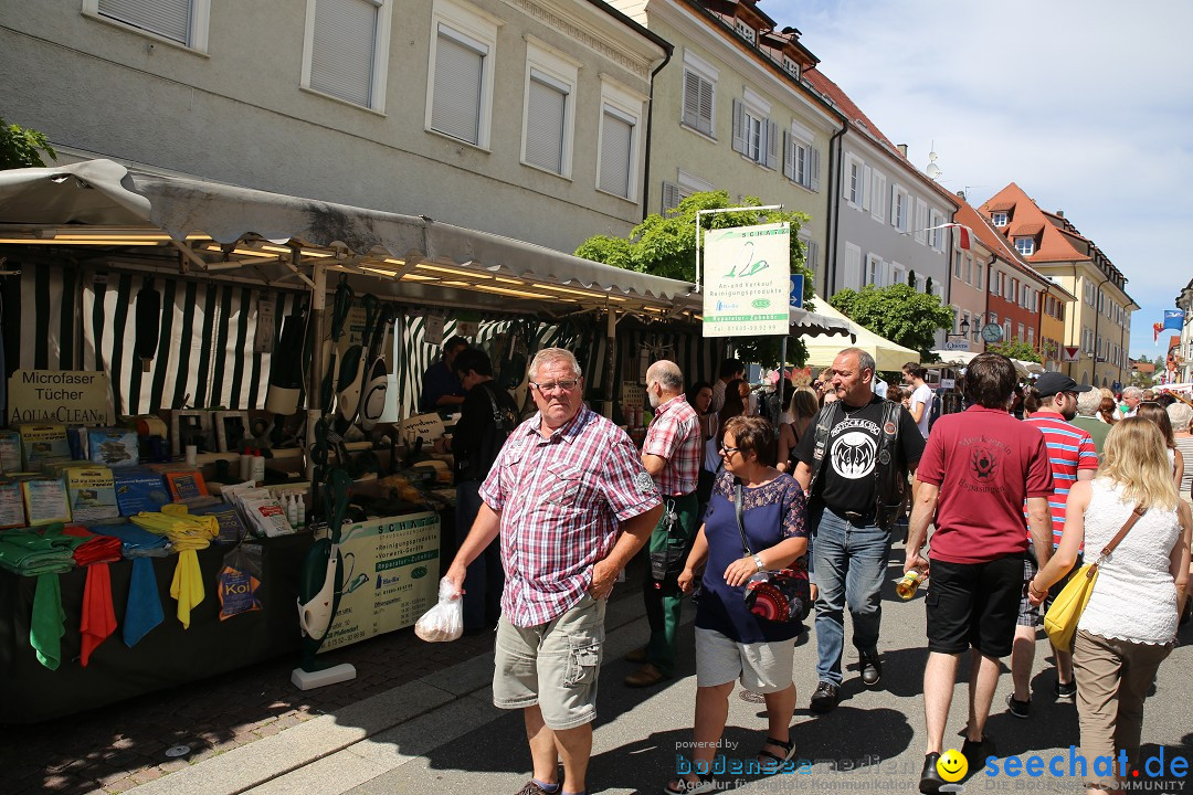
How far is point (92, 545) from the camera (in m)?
4.09
